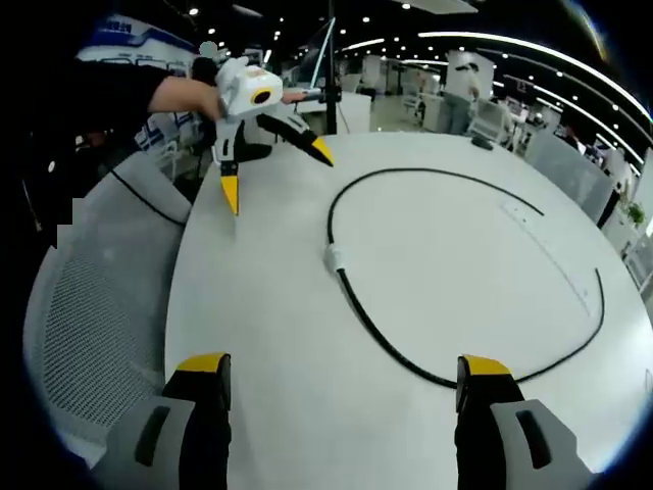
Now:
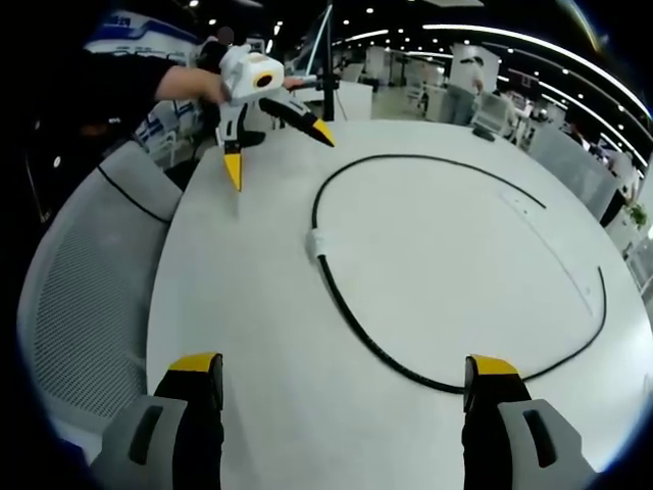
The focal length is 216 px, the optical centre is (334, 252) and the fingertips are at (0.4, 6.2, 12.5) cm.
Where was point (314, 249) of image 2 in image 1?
[333, 263]
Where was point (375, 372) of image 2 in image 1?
[387, 372]
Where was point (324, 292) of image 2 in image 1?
[344, 303]
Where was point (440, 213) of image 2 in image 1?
[442, 226]
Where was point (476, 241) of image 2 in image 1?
[478, 251]
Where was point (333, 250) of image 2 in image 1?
[349, 263]
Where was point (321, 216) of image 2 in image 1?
[337, 231]
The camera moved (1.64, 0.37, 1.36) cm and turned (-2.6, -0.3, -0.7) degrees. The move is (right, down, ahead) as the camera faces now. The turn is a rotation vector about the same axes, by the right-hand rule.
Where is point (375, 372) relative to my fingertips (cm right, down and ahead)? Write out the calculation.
Match in image 1: (387, 372)
Lens distortion: too large to triangulate
Depth ≈ 14.6 cm
Right of the camera ≈ 3.2 cm
Down from the camera ≈ 9.1 cm
From the fingertips = (right, down, depth) - fingertips = (3.2, 9.1, 14.6) - (0.4, 6.2, 12.5) = (2.8, 2.9, 2.1) cm
Is that point where the fingertips would close? no
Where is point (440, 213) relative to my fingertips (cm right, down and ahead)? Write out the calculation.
Match in image 1: (442, 226)
Lens distortion: small
With the camera's turn undone = (442, 226) rotated by (2.6, 0.3, 0.7) degrees = (444, 217)
Disparity in x = 444 - 440 = 4 px, too small to triangulate
Depth ≈ 27.2 cm
Right of the camera ≈ 14.7 cm
Down from the camera ≈ -5.4 cm
From the fingertips = (right, down, depth) - fingertips = (14.7, -5.4, 27.2) - (0.4, 6.2, 12.5) = (14.3, -11.6, 14.7) cm
Is that point where the fingertips would close? no
